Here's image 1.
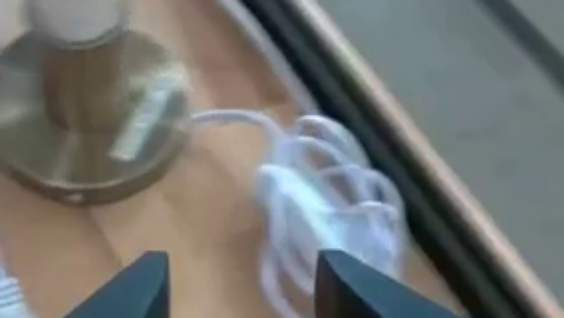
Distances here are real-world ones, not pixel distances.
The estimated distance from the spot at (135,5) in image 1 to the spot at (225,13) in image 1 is 5.0 centimeters.
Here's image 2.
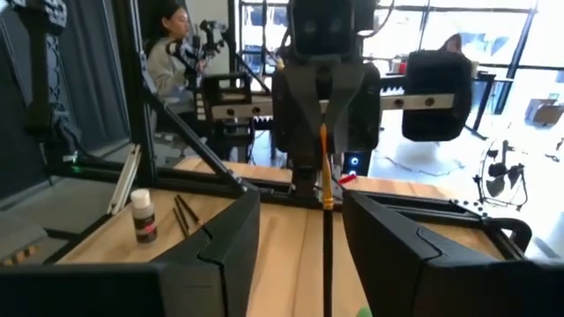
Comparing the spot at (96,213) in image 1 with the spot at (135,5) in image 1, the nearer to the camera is the spot at (96,213) in image 1.
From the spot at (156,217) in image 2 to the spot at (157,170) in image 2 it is 15.1 centimeters.
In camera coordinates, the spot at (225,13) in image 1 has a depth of 36.1 centimeters.
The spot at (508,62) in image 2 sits 361.3 centimeters from the camera.
